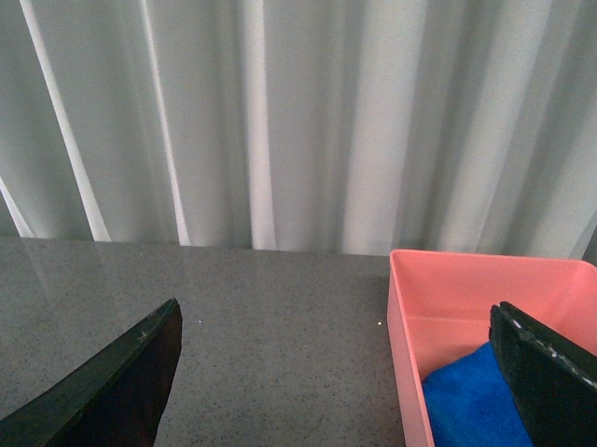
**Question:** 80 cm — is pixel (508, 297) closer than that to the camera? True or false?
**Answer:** true

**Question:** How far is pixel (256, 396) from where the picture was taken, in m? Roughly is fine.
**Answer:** 0.41 m

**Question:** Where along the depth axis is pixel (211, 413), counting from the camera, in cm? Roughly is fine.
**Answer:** 39 cm

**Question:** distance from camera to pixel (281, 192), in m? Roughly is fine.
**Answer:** 0.61 m

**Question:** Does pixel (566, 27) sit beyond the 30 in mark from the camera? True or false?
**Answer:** false

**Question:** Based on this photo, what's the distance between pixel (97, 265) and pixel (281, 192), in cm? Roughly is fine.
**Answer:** 33 cm

